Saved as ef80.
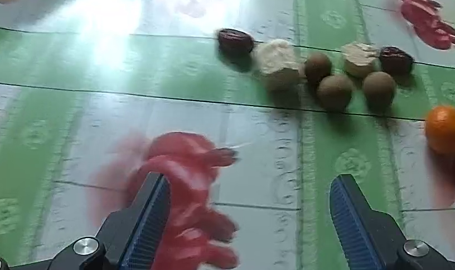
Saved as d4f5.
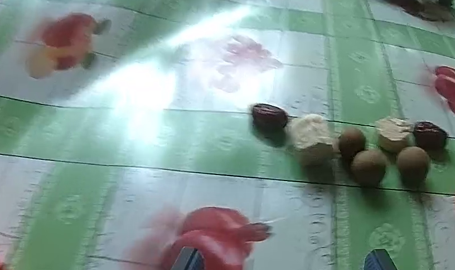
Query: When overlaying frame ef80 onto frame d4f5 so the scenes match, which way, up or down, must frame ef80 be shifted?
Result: down
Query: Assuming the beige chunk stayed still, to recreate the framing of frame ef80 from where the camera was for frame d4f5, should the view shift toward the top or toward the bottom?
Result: toward the bottom
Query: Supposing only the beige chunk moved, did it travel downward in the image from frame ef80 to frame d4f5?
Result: yes
